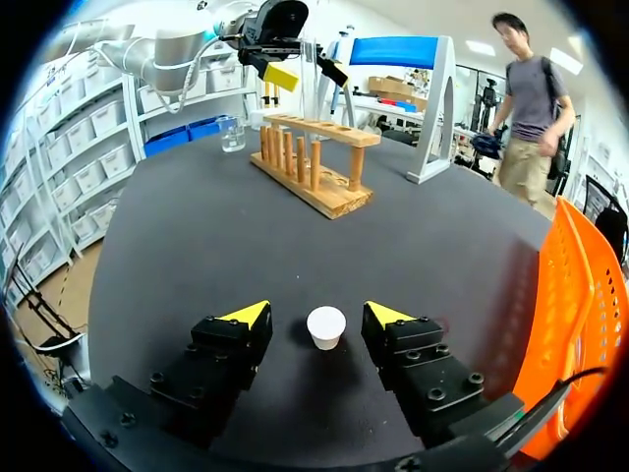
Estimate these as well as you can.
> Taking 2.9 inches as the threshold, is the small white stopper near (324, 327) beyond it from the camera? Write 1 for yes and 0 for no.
1
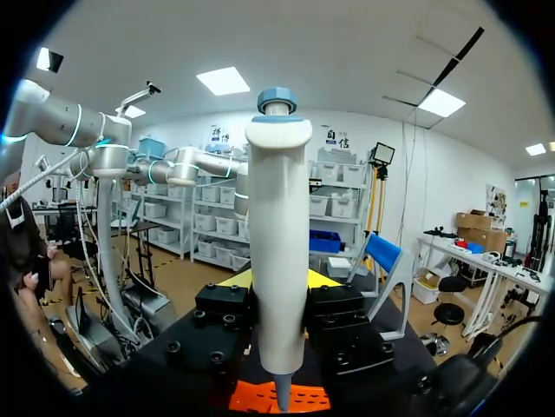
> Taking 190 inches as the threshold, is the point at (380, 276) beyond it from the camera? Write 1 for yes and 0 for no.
0
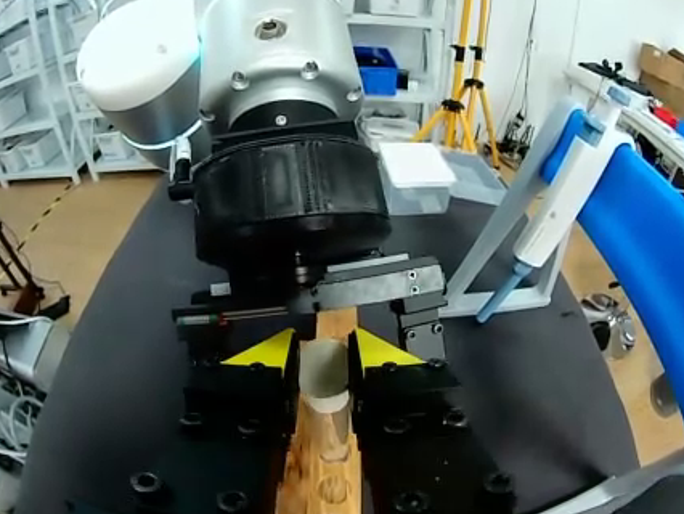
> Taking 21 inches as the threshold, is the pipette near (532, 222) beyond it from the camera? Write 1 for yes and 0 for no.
0
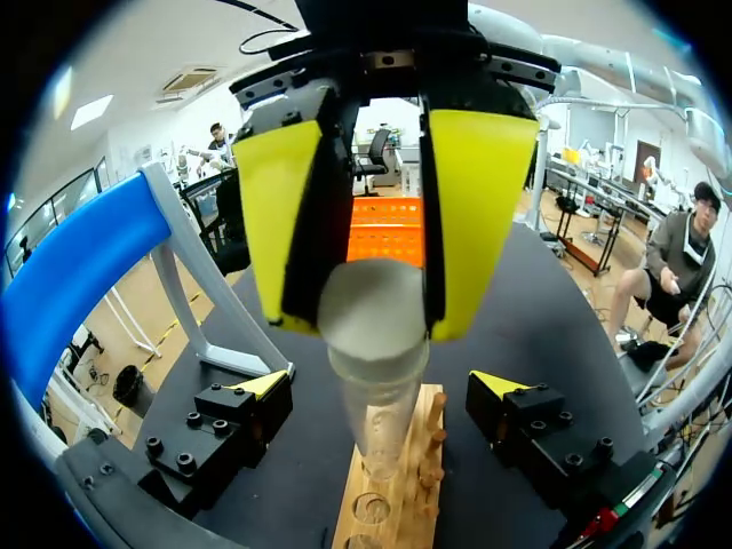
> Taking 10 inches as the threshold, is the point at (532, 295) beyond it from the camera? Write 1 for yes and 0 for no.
1
